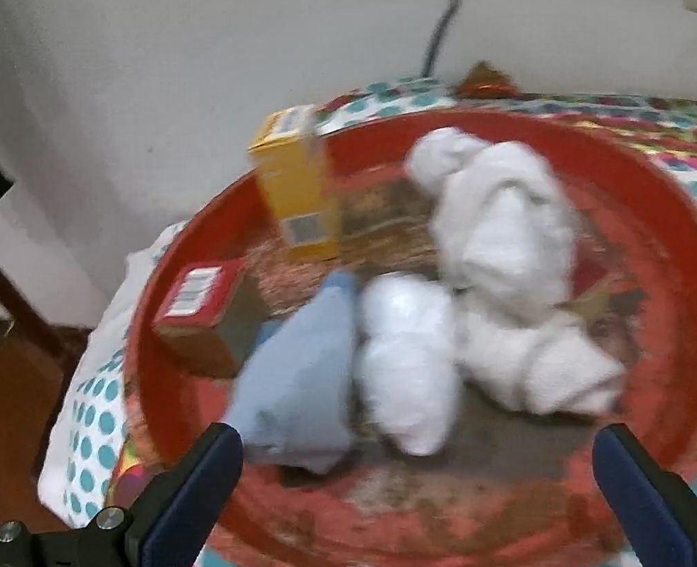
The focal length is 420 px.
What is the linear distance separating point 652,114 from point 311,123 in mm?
340

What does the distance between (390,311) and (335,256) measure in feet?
0.336

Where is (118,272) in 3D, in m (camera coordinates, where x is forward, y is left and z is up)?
(0.906, 0.555, 0.031)

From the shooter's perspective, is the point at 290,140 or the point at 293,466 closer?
the point at 293,466

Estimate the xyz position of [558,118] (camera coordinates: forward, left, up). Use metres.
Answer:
(0.340, -0.190, 0.159)

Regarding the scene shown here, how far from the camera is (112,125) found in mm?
599

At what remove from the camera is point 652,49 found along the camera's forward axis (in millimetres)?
313

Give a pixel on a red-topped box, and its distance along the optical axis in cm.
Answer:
(200, 314), 19.6 cm

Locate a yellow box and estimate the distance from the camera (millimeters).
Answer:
(296, 183), 233 millimeters

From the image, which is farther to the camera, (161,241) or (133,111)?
(161,241)

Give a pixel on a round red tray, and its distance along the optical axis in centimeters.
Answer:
(694, 224), 16.7 centimeters

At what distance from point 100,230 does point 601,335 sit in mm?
936

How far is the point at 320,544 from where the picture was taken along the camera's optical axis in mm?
146

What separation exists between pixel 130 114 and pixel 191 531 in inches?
26.46

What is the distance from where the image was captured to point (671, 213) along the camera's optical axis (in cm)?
18.9

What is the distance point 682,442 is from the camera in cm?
10.7

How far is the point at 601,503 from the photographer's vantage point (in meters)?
0.123

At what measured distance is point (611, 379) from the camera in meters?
0.139

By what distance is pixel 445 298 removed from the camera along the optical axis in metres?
0.174

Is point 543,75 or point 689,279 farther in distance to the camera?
point 543,75
